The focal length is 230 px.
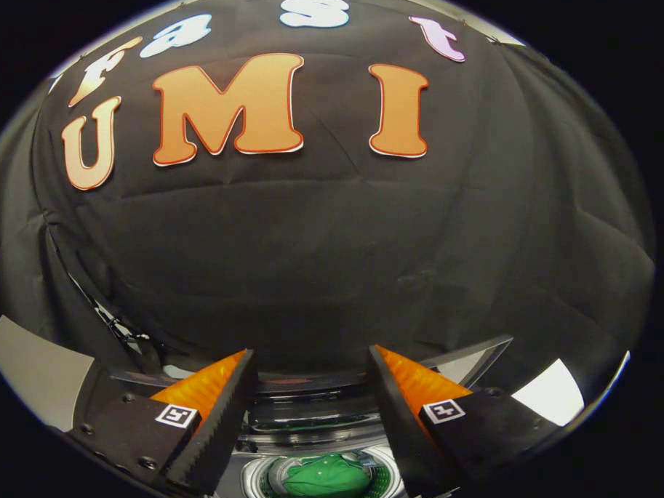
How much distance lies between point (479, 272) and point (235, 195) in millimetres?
877

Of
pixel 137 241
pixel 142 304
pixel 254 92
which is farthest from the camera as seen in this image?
pixel 142 304

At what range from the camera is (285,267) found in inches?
25.83

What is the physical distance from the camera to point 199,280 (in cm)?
63.2

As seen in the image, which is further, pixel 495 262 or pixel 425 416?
pixel 495 262

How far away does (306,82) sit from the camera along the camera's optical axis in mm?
426

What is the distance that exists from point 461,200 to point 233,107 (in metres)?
0.71

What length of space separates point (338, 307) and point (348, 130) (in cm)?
61.1

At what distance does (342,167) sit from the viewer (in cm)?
55.4

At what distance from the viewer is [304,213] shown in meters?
0.59

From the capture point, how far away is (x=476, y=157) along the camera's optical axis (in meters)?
0.59

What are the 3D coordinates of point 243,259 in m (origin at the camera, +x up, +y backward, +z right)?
(-0.034, -0.623, -0.247)

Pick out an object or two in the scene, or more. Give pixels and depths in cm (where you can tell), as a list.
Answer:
- washing machine (312, 420)
- black cloth wall (312, 260): 66.1 cm
- green garment (325, 478)
- grey panel (39, 373)

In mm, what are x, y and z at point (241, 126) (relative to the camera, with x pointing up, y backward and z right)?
(336, -452, -205)

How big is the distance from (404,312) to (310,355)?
427mm

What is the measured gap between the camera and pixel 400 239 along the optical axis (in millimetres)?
680

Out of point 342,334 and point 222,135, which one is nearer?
point 222,135

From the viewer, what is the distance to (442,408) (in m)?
0.06
